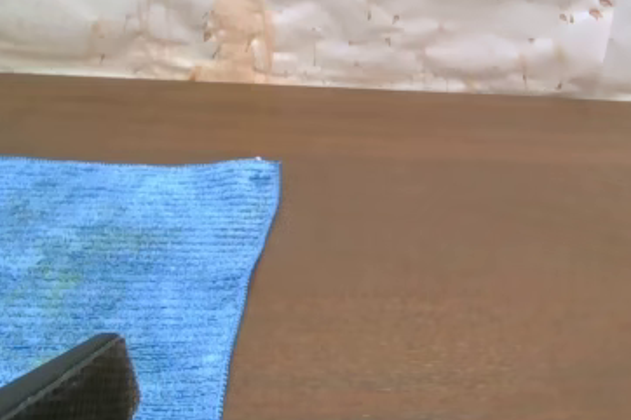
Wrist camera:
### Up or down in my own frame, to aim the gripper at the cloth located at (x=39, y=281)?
down

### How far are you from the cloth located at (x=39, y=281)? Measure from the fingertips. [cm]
31.7cm

